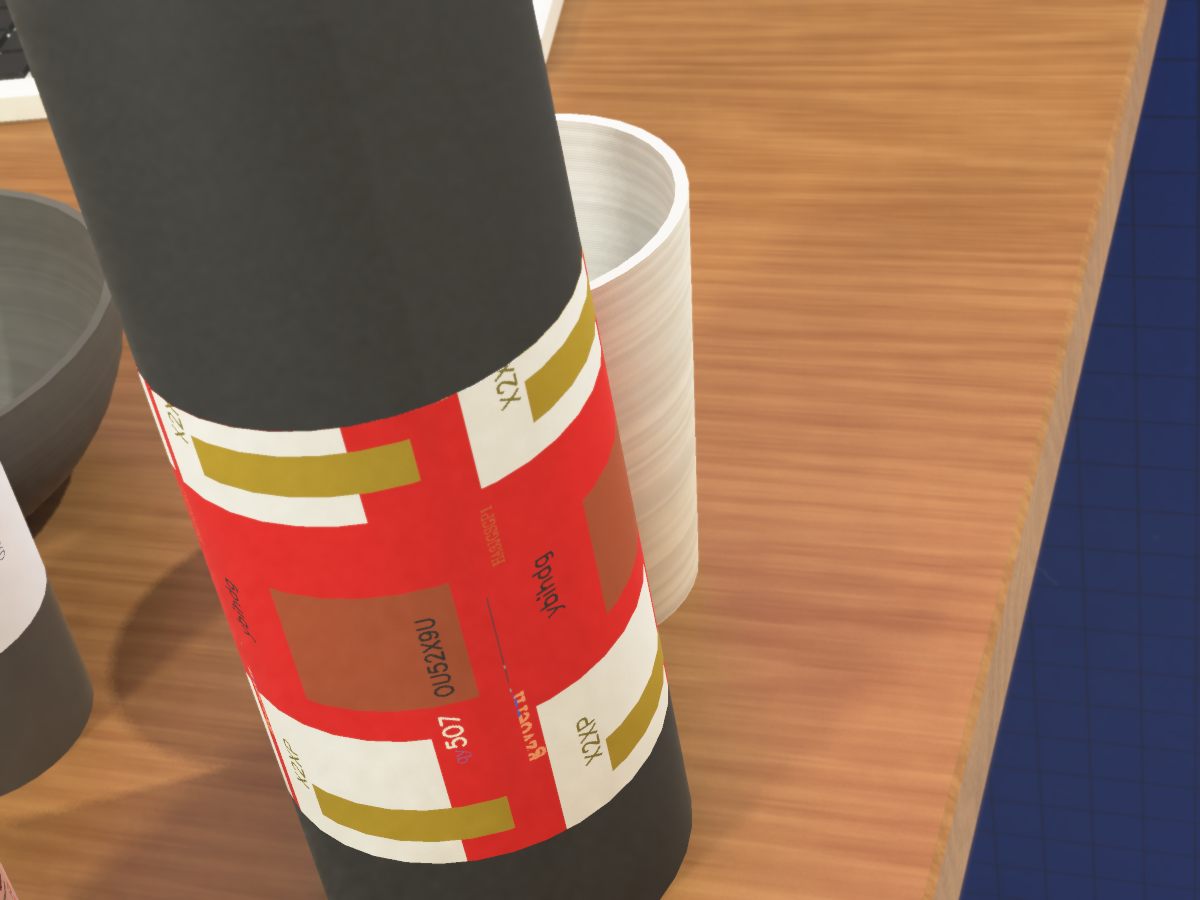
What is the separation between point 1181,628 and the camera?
44.01 inches

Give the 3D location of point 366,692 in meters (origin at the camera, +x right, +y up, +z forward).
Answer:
(-0.045, -0.047, 0.434)

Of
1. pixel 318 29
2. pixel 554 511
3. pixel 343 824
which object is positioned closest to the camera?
pixel 318 29

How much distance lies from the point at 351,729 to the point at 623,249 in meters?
0.17

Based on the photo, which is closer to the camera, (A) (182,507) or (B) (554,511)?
(B) (554,511)

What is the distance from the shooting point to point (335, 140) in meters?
0.36

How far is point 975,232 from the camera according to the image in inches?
26.96

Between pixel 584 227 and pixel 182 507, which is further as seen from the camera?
pixel 182 507

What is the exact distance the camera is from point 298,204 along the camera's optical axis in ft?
1.20

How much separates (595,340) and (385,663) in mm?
74

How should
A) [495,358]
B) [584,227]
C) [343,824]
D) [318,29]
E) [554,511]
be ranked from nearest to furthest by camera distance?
[318,29]
[495,358]
[554,511]
[343,824]
[584,227]

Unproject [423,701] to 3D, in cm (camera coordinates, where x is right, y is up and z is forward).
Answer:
(-3.4, -4.9, 43.4)

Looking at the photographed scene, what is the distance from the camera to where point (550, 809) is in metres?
0.46

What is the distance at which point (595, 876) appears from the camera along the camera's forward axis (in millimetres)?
478

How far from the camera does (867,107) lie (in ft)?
2.47

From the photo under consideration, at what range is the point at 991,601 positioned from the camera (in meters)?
0.56

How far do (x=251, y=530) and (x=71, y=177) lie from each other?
0.07 m

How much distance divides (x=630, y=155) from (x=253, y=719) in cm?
17.1

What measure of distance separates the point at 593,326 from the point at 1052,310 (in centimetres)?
25.6

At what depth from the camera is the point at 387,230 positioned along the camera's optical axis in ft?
1.22

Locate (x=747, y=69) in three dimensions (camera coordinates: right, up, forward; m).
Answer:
(0.052, 0.134, 0.787)

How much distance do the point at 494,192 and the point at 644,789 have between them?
0.15 m
